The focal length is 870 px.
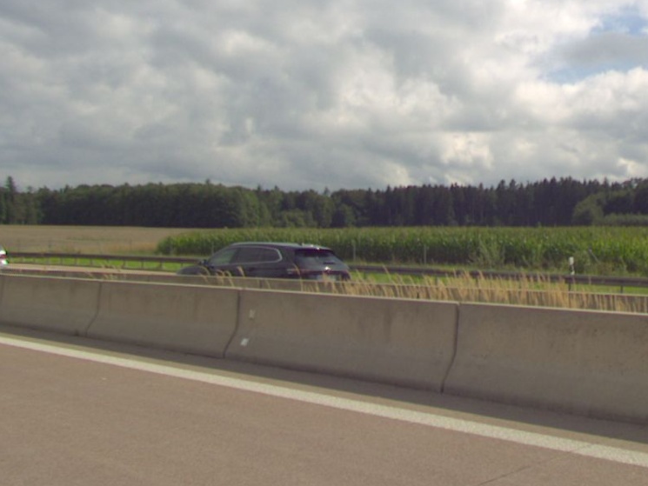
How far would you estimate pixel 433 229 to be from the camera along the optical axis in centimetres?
6448

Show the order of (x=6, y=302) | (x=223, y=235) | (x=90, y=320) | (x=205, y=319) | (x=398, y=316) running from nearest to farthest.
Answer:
(x=398, y=316) → (x=205, y=319) → (x=90, y=320) → (x=6, y=302) → (x=223, y=235)

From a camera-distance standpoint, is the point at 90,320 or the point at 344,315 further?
the point at 90,320

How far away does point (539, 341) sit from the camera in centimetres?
732

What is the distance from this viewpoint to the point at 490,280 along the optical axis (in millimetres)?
8548

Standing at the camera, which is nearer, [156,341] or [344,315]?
[344,315]

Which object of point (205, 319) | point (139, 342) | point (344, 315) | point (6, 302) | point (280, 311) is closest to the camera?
point (344, 315)

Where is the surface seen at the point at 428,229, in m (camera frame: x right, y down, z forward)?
(7.86, -1.02, 63.85)

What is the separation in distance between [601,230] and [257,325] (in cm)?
4398

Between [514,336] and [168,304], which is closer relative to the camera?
[514,336]

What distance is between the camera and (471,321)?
25.9ft

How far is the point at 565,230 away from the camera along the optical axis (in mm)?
53194

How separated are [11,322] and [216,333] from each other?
18.7 feet

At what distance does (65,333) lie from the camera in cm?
1373

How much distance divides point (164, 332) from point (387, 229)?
53.3 metres

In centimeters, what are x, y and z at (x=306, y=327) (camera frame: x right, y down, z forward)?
(-16, 90, 971)

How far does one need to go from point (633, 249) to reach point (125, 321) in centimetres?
3736

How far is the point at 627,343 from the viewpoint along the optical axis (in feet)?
21.9

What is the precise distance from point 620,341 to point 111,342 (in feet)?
25.9

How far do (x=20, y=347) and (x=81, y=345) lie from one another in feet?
2.64

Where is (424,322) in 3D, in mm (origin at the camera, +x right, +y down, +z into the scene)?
(995, 741, 8343)

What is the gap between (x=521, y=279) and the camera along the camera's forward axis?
27.3 feet

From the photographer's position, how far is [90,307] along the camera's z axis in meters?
13.5
